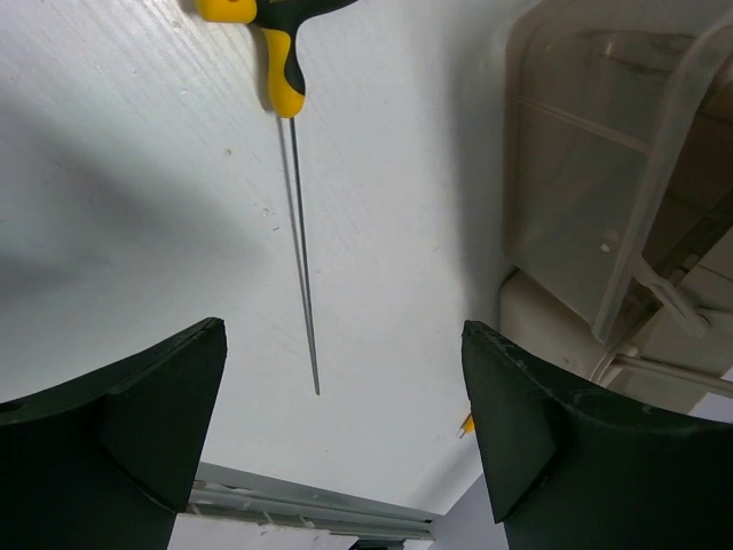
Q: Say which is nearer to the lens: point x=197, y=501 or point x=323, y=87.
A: Point x=323, y=87
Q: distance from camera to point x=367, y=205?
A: 9.6in
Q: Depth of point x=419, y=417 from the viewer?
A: 18.2in
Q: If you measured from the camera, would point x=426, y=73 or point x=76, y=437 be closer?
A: Point x=76, y=437
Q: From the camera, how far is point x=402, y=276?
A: 11.9in
